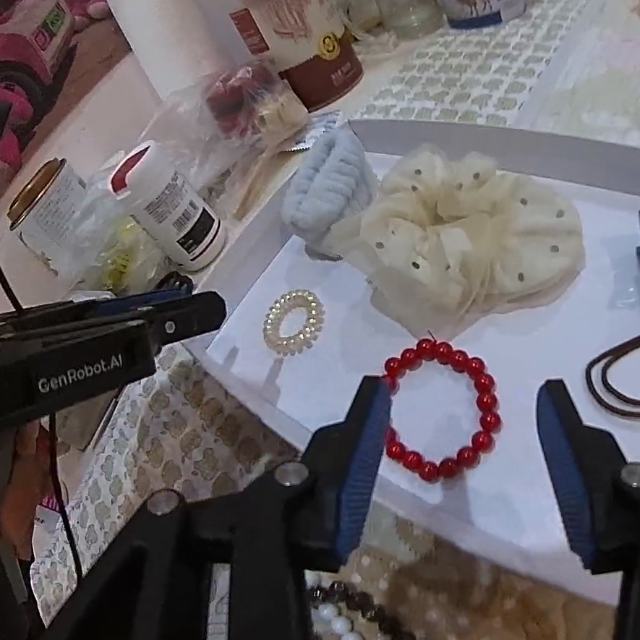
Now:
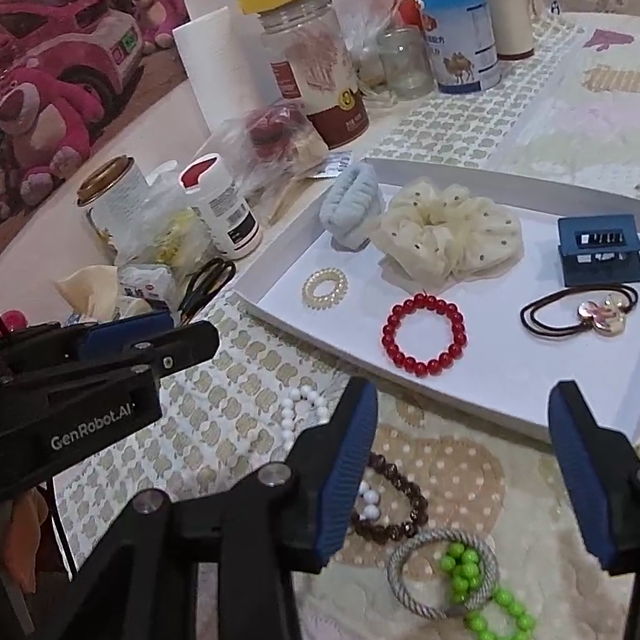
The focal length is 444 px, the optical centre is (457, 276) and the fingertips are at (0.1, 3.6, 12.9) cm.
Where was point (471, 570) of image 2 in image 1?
out of view
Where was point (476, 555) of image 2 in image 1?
out of view
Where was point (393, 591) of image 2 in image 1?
out of view
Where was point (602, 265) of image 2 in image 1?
out of view
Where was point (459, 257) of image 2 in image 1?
[485, 275]
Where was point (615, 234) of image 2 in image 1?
out of view
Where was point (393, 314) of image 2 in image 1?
[386, 373]
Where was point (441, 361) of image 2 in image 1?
[461, 460]
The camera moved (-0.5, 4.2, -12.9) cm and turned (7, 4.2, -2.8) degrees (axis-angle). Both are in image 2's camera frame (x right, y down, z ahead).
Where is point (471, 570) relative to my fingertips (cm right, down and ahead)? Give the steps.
In image 1: out of view, so can't triangulate
Depth ≈ 19.3 cm
Right of the camera ≈ 0.8 cm
Down from the camera ≈ 15.2 cm
From the fingertips = (right, down, depth) − fingertips = (0.8, 15.2, 19.3) − (0.1, 3.6, 12.9) = (0.7, 11.6, 6.4) cm
Between the fingers? no
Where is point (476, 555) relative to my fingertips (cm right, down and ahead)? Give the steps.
In image 1: out of view, so can't triangulate
Depth ≈ 20.3 cm
Right of the camera ≈ 1.0 cm
Down from the camera ≈ 14.9 cm
From the fingertips = (right, down, depth) − fingertips = (1.0, 14.9, 20.3) − (0.1, 3.6, 12.9) = (0.9, 11.3, 7.4) cm
Between the fingers? no
